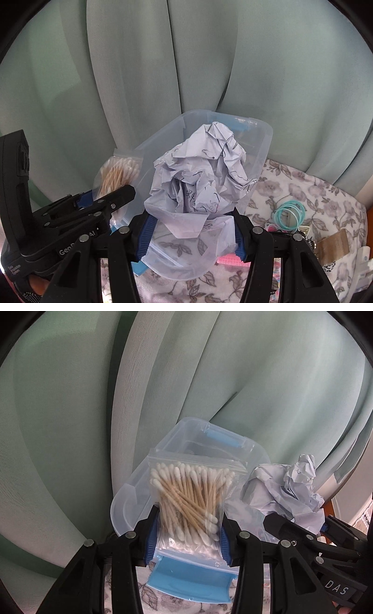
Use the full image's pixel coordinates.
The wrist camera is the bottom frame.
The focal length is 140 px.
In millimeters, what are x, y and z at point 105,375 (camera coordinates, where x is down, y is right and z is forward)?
(-132, -112, 141)

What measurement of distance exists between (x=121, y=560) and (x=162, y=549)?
0.142ft

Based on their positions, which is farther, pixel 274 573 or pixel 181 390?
pixel 181 390

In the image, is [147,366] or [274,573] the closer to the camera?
[274,573]

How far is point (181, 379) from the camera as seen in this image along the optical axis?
22.0cm

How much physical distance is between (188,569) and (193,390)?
317mm

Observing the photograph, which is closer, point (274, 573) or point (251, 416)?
point (274, 573)

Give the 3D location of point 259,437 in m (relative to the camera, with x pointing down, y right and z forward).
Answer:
(-0.090, 0.202, 0.342)

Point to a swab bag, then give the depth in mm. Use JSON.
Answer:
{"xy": [191, 497], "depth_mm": 104}

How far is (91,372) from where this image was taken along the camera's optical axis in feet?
0.396

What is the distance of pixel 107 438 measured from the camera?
0.727ft

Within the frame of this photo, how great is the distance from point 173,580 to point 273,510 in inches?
4.63

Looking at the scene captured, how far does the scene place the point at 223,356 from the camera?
22.0cm

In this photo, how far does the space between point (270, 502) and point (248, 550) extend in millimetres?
71

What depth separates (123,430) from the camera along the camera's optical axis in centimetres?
17.2

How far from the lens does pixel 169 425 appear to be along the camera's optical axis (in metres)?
0.295

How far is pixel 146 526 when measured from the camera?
8.3 cm

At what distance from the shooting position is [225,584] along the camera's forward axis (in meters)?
0.111
